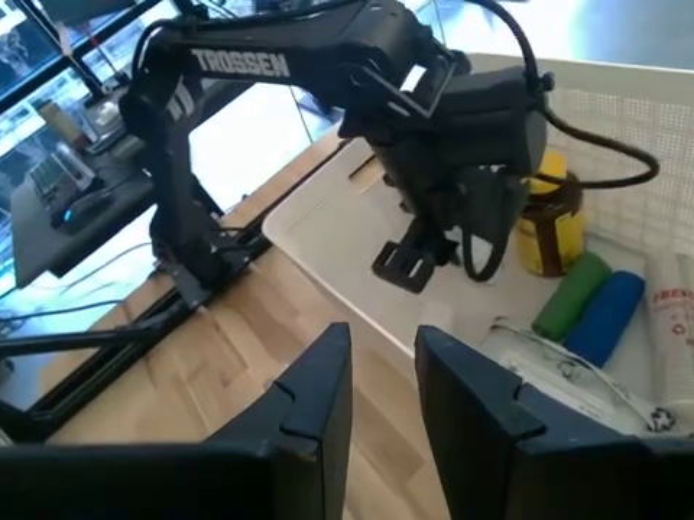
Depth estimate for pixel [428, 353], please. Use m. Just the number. 0.090
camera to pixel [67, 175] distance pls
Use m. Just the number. 1.224
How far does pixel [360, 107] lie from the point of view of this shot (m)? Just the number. 0.332
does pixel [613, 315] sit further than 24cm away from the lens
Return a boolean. True
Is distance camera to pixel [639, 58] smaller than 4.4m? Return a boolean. True
